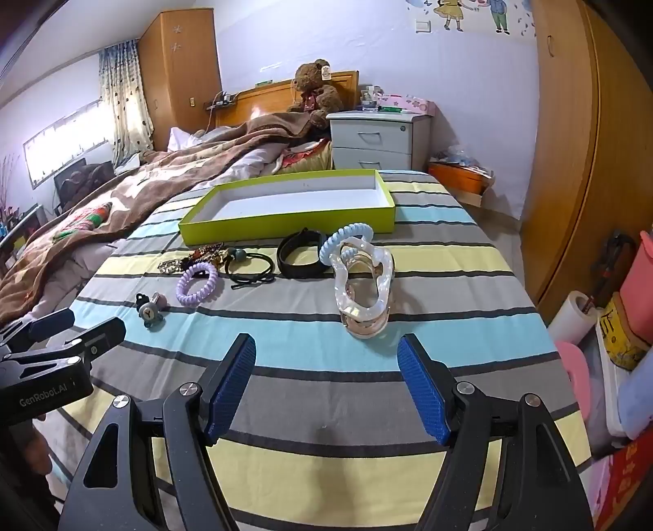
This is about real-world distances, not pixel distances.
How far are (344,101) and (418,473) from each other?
63.02 inches

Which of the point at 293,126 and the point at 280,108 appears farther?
the point at 280,108

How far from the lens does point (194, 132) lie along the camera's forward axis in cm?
179.9

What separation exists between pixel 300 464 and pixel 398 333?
11.7 centimetres

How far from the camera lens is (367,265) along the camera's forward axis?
237mm

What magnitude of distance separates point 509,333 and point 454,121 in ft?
4.600

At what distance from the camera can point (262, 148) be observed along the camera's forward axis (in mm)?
930

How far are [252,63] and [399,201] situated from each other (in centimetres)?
214.1

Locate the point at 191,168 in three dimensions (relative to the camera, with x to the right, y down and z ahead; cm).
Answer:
(-62.0, -49.3, 97.8)

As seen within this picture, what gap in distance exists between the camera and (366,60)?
1.100m

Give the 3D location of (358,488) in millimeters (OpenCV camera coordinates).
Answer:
(19, 117, 99)

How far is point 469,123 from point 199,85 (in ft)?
7.327

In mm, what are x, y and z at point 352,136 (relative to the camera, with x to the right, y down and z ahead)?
(127, -624, 1011)

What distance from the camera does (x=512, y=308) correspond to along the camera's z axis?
0.597 feet

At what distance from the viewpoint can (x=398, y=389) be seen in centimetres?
14.7

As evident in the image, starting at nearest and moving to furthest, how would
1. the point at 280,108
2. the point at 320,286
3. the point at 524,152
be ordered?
the point at 320,286 < the point at 524,152 < the point at 280,108

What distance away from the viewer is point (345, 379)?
0.515 ft

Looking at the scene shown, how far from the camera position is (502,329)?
0.551 feet

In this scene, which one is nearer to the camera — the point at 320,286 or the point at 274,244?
the point at 320,286

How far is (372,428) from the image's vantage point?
12.8 cm

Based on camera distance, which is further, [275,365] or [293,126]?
[293,126]

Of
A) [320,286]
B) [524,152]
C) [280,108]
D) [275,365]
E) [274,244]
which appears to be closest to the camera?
[275,365]

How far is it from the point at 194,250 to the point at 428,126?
1.292 metres
